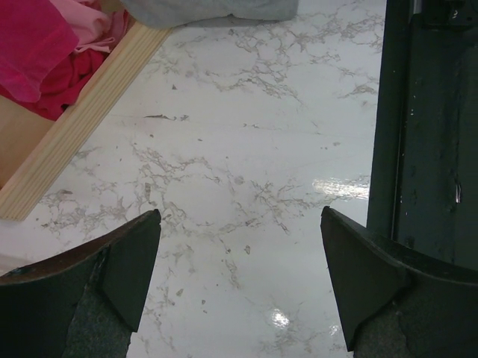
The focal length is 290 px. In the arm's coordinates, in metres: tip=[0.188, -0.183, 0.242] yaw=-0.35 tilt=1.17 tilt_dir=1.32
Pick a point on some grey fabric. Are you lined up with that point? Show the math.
Grey fabric: at (158, 14)
Where the gripper would land, going straight down: (285, 245)
Gap right in the image ≈ -0.172 m
Gap up in the image ≈ 0.347 m
Image right, in the arm's axes = (cos(yaw), sin(yaw)) = (cos(-0.35), sin(-0.35)) = (0.939, -0.343)
Image up, in the arm's axes = (-sin(yaw), cos(yaw)) = (0.343, 0.939)
Move = gap right × image right + gap up × image up = -0.172 × (0.939, -0.343) + 0.347 × (0.343, 0.939) = (-0.042, 0.385) m
New position = tip + move = (0.188, -0.183) + (-0.042, 0.385) = (0.146, 0.202) m
Length of the move = √((-0.042)² + 0.385²) = 0.387 m
Lined up (within 0.02 m)? 0.387 ≥ 0.02, so no
